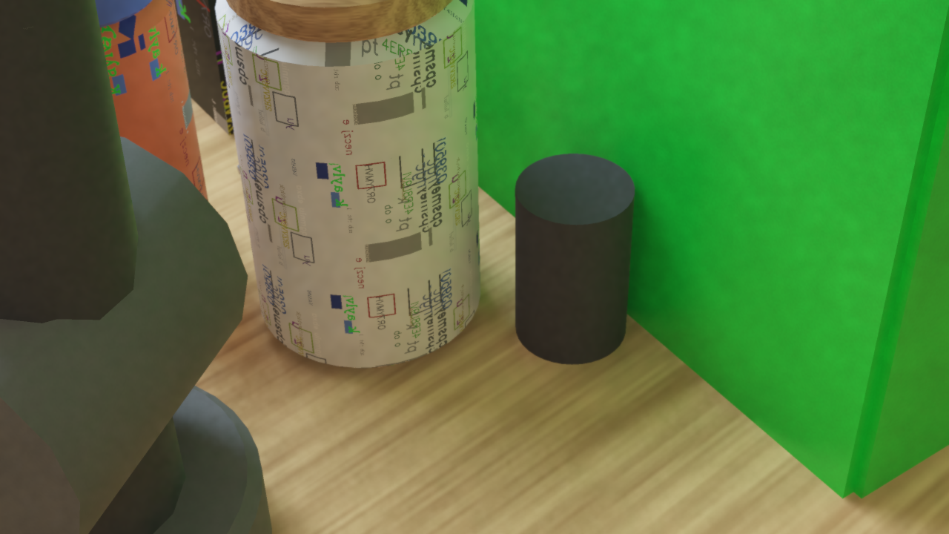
In camera coordinates, the cylinder located at column 572, row 256 has a depth of 48.4 centimeters.
In camera coordinates, the spot at pixel column 390, row 400 has a depth of 50.3 centimeters.
By my estimate, the spot at pixel column 408, row 162 is 45.7 centimeters from the camera.
From the lens, the spot at pixel column 859, row 222 is about 40.7 centimeters away.
